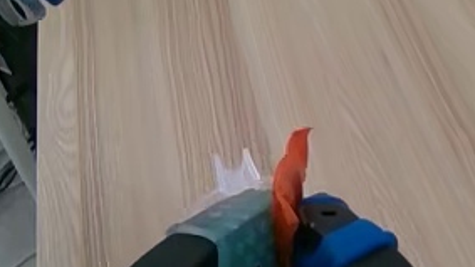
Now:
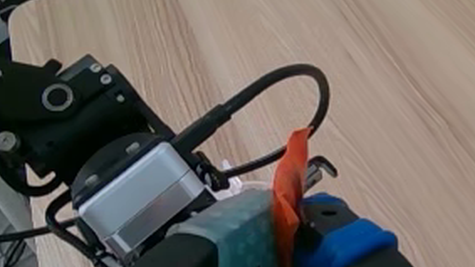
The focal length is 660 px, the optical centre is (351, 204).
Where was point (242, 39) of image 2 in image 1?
[277, 17]
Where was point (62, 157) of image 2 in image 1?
moved
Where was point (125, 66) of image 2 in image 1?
[153, 23]
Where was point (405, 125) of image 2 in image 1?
[429, 138]
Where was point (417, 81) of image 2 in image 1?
[448, 94]
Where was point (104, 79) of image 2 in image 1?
moved
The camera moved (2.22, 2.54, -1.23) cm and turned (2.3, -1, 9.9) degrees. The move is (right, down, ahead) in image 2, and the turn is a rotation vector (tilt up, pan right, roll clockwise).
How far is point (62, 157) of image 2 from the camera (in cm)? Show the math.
Same point in image 1: it moved, so can't triangulate
Depth by eye ≈ 35.4 cm
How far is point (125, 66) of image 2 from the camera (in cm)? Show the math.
Same point in image 1: (153, 23)
Lens distortion: small
With the camera's turn undone = (153, 23) rotated by (-2.3, 1, -9.9) degrees = (142, 87)
Disparity in y = 87 - 66 = 21 px
Pixels from centre = 87 - 204 = -117 px
Depth = (focal length * move down - pixels from centre * move ahead) / disparity = (660 * 2.54 - (-117) * (-1.23)) / 21 = (1676.4 - 143.91) / 21 = 1532.49 / 21 = 73.0 cm
